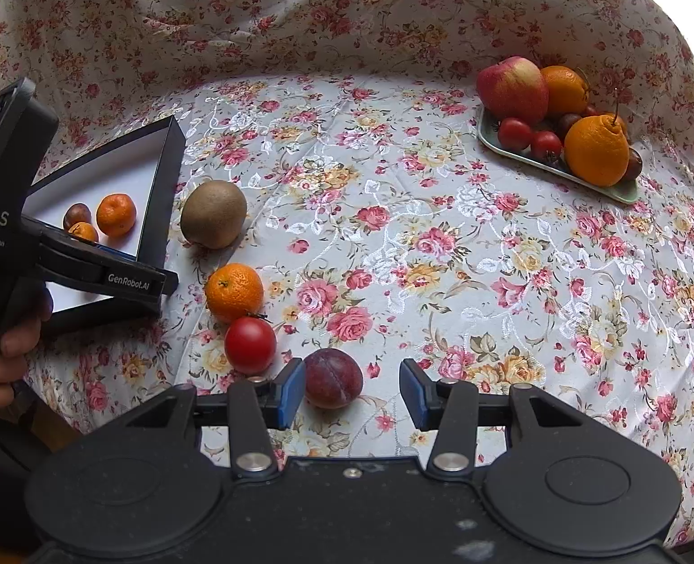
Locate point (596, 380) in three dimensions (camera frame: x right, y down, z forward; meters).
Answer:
(0.173, 0.069, 0.179)

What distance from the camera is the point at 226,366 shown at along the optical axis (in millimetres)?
215

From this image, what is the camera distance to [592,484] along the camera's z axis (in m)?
0.040

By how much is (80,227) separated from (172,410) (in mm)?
276

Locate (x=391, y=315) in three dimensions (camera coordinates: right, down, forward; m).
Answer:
(0.029, 0.022, 0.220)

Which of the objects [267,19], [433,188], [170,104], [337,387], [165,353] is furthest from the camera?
[170,104]

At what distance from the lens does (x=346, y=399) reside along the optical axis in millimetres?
178

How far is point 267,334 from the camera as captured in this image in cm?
20.0

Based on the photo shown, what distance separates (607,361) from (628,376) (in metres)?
0.025

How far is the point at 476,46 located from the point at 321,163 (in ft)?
0.795

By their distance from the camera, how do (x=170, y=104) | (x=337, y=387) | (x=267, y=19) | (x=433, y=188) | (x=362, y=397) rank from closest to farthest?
1. (x=337, y=387)
2. (x=362, y=397)
3. (x=433, y=188)
4. (x=267, y=19)
5. (x=170, y=104)

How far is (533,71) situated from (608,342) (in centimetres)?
24.9

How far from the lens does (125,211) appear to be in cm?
25.7

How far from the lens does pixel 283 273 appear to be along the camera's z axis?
0.793ft

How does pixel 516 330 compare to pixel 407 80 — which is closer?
pixel 516 330

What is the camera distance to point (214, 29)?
0.354 meters

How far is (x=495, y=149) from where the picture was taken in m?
0.272

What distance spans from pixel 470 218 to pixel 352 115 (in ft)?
0.557

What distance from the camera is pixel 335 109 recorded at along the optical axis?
1.071 feet

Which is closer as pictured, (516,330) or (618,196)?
(516,330)

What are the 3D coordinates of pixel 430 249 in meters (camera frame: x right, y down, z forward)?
(0.061, -0.024, 0.239)

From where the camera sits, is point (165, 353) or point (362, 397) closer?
point (362, 397)

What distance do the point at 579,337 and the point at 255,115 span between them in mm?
380
